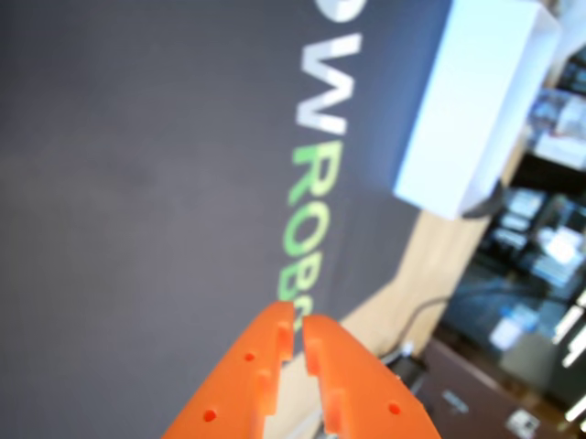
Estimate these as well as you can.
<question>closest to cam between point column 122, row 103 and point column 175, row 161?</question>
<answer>point column 122, row 103</answer>
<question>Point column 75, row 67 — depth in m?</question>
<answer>0.088 m</answer>
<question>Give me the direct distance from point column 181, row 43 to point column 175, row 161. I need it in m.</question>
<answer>0.055 m</answer>
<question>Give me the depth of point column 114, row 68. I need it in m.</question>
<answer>0.095 m</answer>
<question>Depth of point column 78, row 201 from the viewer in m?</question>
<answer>0.104 m</answer>
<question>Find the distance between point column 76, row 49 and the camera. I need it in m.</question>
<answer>0.086 m</answer>
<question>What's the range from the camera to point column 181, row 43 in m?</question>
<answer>0.105 m</answer>
